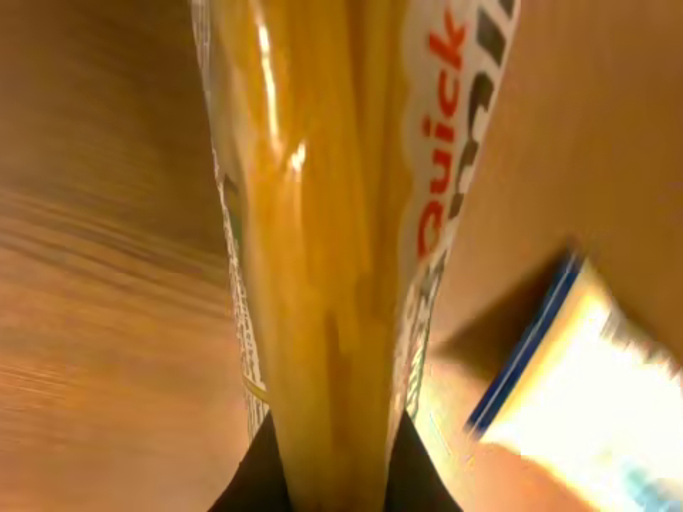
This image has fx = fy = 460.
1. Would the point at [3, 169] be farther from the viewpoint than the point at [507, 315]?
No
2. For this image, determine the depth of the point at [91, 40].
The point at [91, 40] sits about 234 millimeters away.
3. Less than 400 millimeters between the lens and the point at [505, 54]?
Yes
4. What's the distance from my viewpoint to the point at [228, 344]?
Looks like 294 millimeters.
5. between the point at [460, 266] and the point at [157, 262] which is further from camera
the point at [460, 266]
